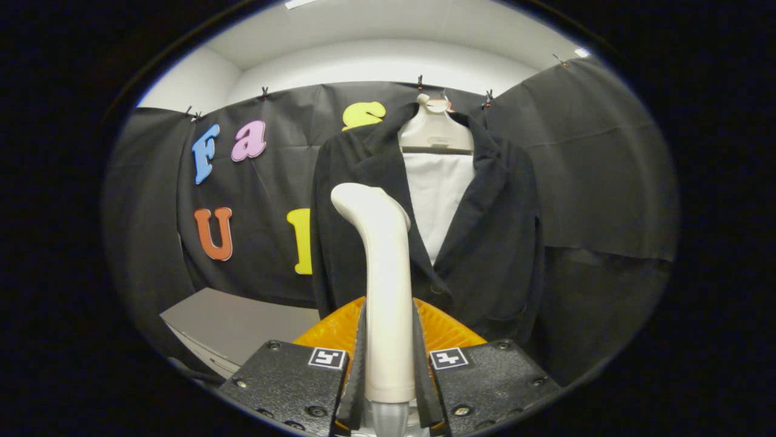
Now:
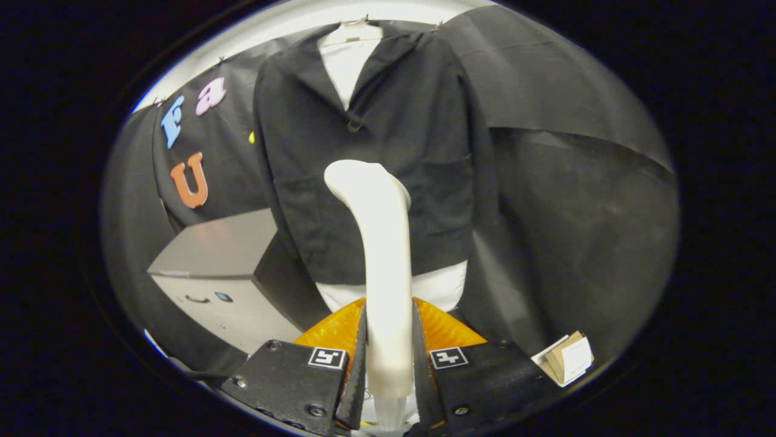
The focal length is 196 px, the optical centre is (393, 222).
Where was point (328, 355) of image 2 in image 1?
on the gripper
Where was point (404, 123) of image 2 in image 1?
[486, 280]
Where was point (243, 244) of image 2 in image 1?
hidden
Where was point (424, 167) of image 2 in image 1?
[492, 318]
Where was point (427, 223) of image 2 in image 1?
hidden
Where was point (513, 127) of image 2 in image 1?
[558, 242]
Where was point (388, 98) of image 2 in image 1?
[478, 252]
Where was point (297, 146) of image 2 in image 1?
hidden
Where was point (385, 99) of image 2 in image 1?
[475, 254]
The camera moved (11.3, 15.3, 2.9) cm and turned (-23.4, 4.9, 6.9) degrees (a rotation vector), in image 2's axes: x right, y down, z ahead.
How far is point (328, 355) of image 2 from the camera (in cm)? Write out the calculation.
In image 1: it moves with the camera, so can't triangulate
Estimated depth: about 6.0 cm
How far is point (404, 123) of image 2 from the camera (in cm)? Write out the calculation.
In image 1: (486, 280)
Lens distortion: too large to triangulate
Estimated depth: about 27.8 cm
